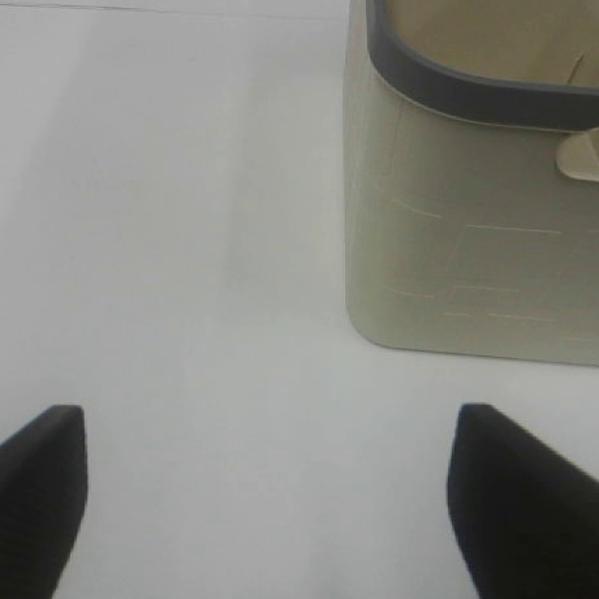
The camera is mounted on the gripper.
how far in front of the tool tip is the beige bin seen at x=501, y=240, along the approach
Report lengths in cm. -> 20.5 cm or so.
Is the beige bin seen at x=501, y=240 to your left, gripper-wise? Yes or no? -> No
